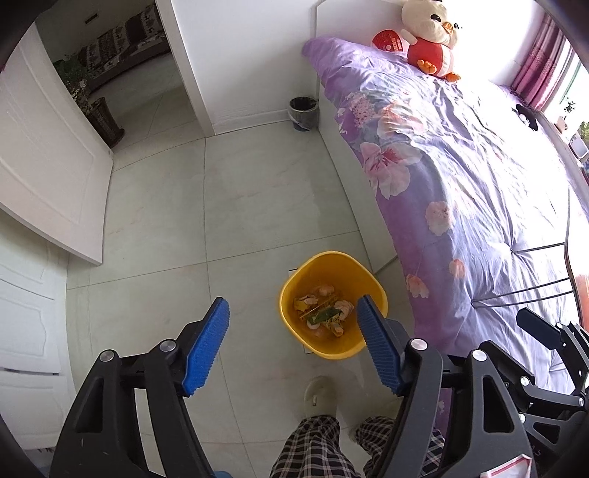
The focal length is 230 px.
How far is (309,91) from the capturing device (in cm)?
105.6

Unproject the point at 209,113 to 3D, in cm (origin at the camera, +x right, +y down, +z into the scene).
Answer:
(-47.0, -71.7, 105.1)

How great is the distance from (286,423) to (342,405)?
0.735 feet

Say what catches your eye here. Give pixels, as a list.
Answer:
- yellow bin (333, 342)

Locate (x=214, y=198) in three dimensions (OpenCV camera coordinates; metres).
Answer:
(-0.378, -0.209, 1.022)

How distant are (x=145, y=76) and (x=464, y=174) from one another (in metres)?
3.257

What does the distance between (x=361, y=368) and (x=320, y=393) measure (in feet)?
0.608

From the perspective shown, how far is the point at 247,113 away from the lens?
1123mm

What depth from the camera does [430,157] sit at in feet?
1.519

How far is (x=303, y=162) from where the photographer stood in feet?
3.593

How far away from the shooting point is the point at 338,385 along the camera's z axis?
0.713 metres

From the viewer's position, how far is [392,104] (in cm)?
53.3

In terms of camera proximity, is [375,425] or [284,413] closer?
[375,425]

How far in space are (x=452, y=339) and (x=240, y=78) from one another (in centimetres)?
130.7

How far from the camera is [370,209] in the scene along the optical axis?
0.793m

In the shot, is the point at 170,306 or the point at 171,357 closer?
the point at 171,357

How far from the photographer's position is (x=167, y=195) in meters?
1.041

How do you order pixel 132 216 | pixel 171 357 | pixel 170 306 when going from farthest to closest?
pixel 132 216
pixel 170 306
pixel 171 357
